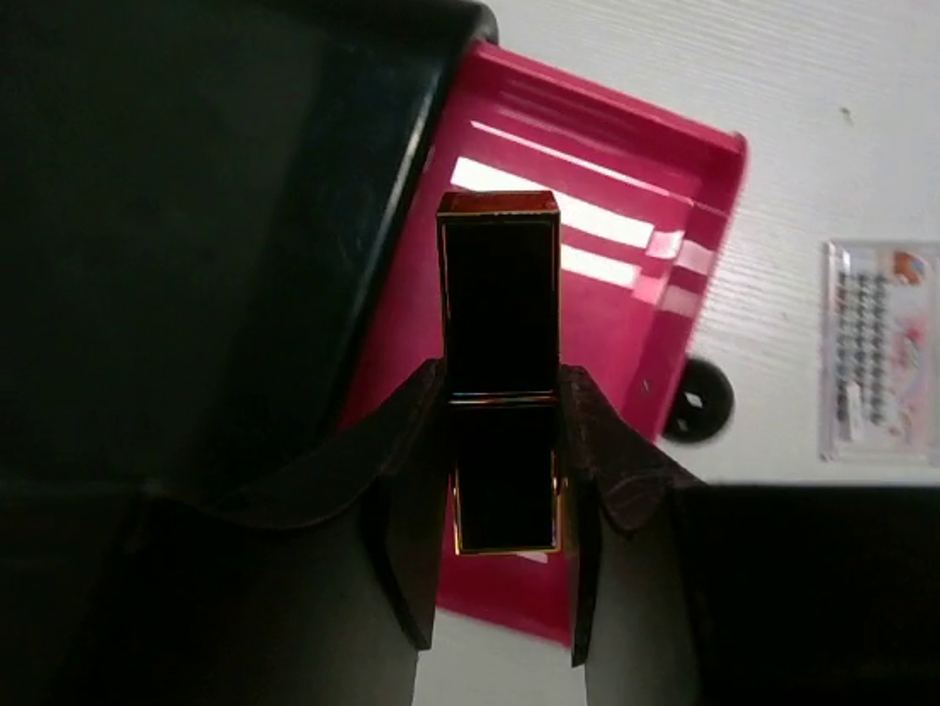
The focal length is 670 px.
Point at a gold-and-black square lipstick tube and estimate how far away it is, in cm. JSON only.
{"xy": [497, 237], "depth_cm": 12.4}
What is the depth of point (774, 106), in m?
0.365
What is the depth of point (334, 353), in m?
0.184
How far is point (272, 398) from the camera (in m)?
0.184
